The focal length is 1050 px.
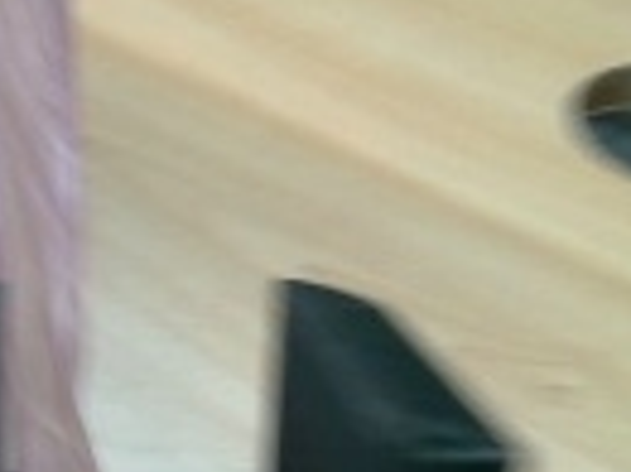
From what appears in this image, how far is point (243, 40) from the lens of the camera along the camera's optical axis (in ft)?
1.042

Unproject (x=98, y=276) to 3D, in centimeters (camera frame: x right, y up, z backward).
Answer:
(-5.2, -1.0, -25.2)

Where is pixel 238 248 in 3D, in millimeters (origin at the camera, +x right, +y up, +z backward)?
(-20, -3, -263)

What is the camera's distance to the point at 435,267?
26.6cm

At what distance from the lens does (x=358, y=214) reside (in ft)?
0.901

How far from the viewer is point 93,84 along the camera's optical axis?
0.300m

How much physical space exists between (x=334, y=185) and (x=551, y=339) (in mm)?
65

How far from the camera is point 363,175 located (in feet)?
0.934

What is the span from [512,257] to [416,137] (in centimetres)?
4.6

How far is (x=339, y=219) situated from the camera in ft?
0.897

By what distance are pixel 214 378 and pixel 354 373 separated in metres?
0.153

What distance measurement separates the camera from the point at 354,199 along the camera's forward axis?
278mm

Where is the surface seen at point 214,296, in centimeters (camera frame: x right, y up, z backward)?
(-2.4, -1.4, -25.2)

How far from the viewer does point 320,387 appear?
8.8cm

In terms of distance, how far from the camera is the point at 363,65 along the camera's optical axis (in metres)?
0.315

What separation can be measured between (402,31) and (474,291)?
0.099m

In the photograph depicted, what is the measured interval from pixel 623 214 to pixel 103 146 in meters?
0.131

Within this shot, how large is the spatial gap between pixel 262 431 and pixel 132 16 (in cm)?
15.1
